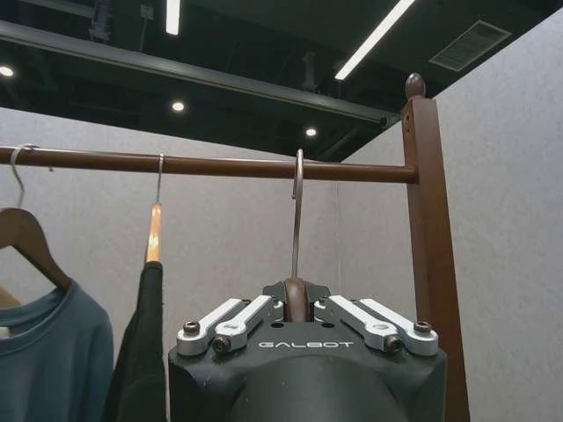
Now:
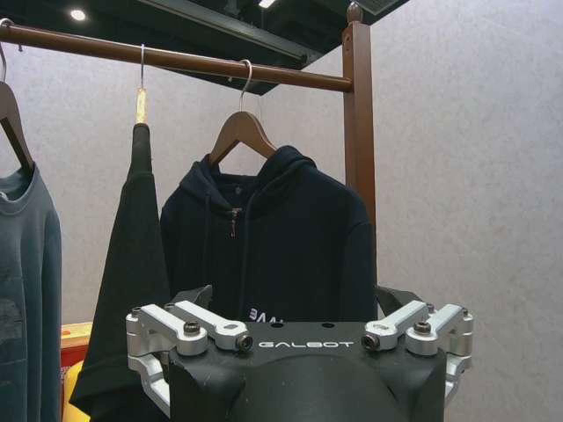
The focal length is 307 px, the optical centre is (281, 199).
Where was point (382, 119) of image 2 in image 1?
[475, 187]
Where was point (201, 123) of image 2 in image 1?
[275, 195]
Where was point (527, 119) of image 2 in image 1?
out of view
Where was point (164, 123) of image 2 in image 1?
[239, 197]
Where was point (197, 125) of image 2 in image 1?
[271, 197]
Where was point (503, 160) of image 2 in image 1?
out of view
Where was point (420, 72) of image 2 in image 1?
[520, 130]
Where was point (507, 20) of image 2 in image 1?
out of view
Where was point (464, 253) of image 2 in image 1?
out of view
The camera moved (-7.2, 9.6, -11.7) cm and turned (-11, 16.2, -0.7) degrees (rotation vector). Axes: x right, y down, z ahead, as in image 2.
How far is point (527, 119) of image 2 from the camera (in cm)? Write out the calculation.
Same point in image 1: out of view, so can't triangulate
Depth ≈ 97.1 cm
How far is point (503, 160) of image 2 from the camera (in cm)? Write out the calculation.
Same point in image 1: out of view, so can't triangulate
Depth ≈ 102.1 cm
